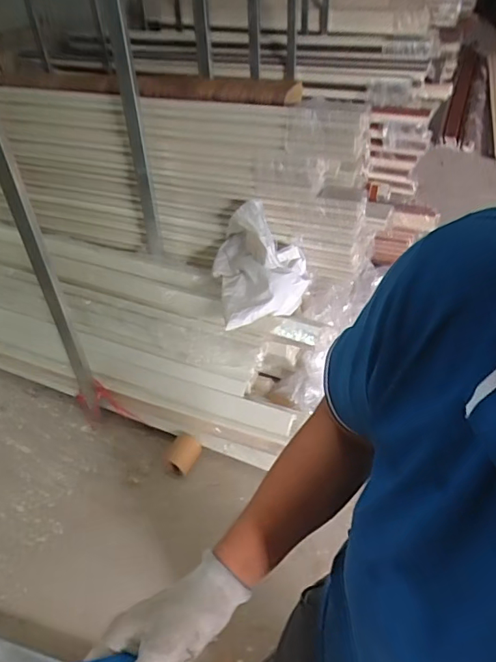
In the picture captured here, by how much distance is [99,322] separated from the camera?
5.248 feet

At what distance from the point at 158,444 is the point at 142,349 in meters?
0.310

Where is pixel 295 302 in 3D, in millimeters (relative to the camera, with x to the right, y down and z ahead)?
(137, -84, 1408)

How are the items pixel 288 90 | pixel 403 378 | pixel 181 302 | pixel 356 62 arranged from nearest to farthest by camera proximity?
1. pixel 403 378
2. pixel 288 90
3. pixel 181 302
4. pixel 356 62

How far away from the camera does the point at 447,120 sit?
2406 millimetres

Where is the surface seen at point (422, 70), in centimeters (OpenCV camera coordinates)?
(70.9, -106.2, 197.0)

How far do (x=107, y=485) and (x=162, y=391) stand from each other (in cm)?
33.3

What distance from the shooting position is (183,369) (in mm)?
1494

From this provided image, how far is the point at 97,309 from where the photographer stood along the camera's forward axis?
1.620 metres

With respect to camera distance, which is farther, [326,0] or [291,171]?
[326,0]

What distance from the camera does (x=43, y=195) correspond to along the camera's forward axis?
6.031 feet

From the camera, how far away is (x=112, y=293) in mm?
1639

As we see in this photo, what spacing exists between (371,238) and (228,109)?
0.601 meters

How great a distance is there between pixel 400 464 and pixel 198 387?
123.4 centimetres

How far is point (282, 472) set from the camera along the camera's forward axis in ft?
1.404

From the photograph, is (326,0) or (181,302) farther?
(326,0)

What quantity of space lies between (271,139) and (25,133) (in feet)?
3.047

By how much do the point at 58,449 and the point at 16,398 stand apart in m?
0.294

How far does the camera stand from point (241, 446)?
143.6cm

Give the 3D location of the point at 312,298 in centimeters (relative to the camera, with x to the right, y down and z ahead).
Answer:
(21.9, -11.0, 165.0)

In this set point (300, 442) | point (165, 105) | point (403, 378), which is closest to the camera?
point (403, 378)

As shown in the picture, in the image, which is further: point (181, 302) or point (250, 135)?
point (181, 302)

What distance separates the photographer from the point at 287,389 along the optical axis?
5.180ft
